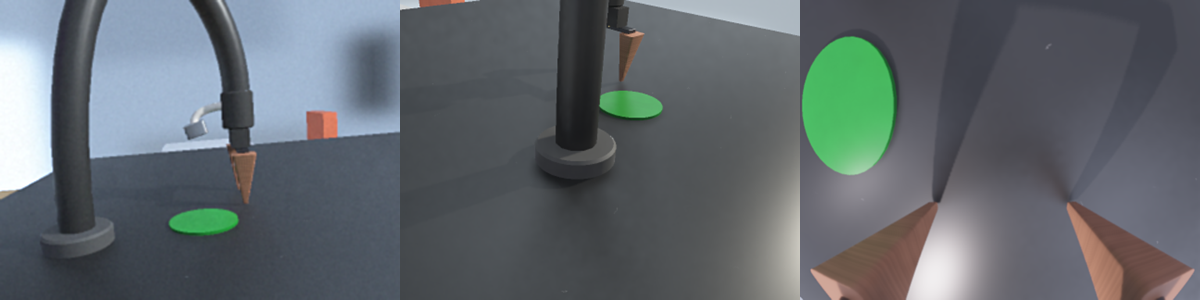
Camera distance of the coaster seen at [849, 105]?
Approximately 9.9 cm.
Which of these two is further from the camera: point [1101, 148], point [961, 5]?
Point [1101, 148].
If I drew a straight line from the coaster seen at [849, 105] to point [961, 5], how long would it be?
Approximately 9.2 cm.
